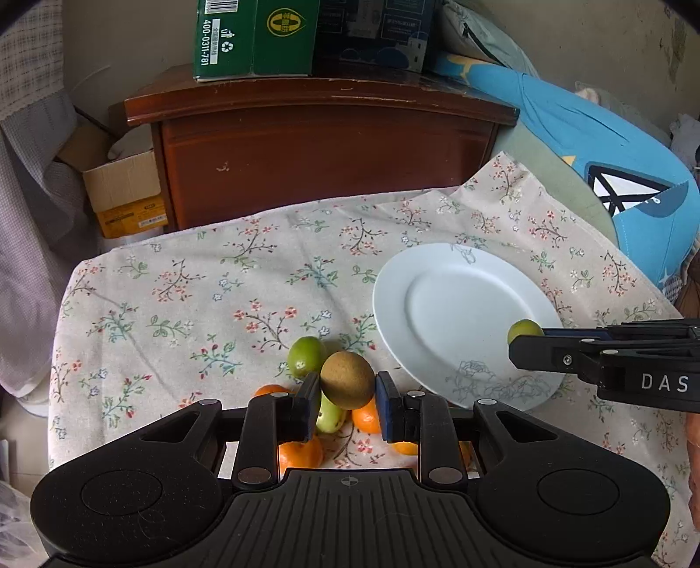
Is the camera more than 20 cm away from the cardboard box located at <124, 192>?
Yes.
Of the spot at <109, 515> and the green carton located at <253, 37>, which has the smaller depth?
The spot at <109, 515> is closest.
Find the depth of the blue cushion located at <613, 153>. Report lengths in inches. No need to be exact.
Maybe 10 in.
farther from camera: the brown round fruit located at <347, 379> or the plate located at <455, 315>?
The plate is further.
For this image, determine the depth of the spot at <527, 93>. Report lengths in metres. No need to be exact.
Estimated at 0.34 m.
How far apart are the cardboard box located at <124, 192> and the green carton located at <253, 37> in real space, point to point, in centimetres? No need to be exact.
About 30 cm, straight-line.
